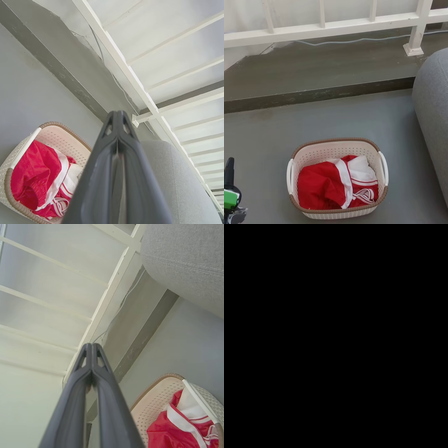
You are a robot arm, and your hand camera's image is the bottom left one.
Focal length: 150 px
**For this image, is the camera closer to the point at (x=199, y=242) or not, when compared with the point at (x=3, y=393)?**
Yes.

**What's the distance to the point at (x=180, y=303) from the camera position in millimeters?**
670 mm.

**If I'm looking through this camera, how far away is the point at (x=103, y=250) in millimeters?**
886 mm.

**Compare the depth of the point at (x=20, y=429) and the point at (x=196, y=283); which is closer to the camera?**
The point at (x=196, y=283).

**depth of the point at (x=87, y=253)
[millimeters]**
870 mm.

